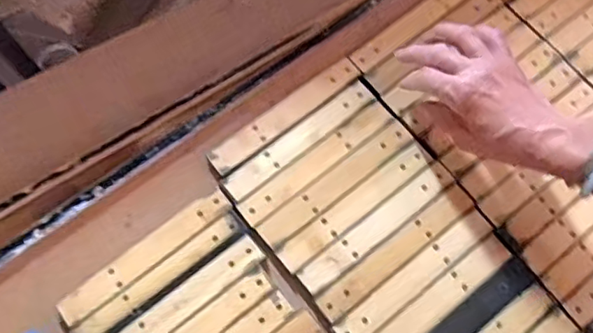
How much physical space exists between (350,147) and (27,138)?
1.303 feet

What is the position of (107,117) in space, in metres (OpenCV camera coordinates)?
(-0.240, -0.062, 0.707)

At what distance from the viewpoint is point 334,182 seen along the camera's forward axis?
55.4cm

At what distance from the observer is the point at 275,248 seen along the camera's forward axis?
0.530 meters

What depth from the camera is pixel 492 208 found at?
21.61 inches

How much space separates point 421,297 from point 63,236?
34.3 centimetres

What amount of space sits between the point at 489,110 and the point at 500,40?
3.41 inches

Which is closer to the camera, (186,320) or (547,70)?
(186,320)

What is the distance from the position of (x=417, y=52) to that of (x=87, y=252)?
0.364 m

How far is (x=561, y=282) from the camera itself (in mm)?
524

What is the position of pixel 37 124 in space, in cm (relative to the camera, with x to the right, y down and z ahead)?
(-31.7, -5.1, 68.2)

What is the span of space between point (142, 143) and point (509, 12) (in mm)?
430

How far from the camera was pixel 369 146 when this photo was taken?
0.569m

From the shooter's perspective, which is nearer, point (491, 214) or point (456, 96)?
point (456, 96)

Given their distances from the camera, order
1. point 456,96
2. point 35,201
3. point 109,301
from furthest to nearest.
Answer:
1. point 35,201
2. point 109,301
3. point 456,96

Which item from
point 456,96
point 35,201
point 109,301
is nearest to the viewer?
point 456,96

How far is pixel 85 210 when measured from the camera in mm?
541

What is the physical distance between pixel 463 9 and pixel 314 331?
0.391m

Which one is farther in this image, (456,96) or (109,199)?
(109,199)

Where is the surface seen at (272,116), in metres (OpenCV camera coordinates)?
(-0.025, -0.052, 0.576)

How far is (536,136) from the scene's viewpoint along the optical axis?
44.4 centimetres

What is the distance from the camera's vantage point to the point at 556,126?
1.485 feet

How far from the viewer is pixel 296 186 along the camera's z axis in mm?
553
